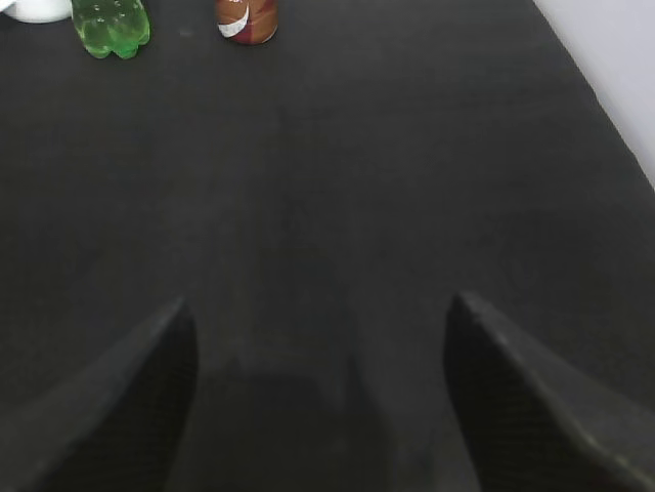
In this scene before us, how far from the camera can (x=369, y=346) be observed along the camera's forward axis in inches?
10.99

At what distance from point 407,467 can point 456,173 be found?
0.195 m

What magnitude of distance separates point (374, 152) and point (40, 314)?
9.25 inches

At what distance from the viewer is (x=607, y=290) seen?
0.303 m

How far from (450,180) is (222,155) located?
0.162 metres

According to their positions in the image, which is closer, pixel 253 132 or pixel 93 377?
pixel 93 377

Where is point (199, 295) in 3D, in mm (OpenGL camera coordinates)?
(-77, -40, -295)

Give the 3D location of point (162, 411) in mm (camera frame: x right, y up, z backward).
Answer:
(-31, -34, -92)

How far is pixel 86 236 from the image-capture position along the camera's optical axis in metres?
0.317

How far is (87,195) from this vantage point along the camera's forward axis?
1.102 ft

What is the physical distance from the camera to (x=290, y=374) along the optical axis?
0.270 meters

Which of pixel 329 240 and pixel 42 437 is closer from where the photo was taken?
pixel 42 437

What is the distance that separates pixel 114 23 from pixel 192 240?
19.4 centimetres

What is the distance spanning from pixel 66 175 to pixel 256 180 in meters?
0.129

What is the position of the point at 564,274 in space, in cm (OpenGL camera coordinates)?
(14.3, -2.9, -30.9)

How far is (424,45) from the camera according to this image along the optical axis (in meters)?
0.438

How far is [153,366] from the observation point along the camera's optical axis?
0.291 ft

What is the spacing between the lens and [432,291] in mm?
300

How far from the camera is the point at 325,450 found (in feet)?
0.816

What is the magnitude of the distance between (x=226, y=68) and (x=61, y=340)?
0.803ft
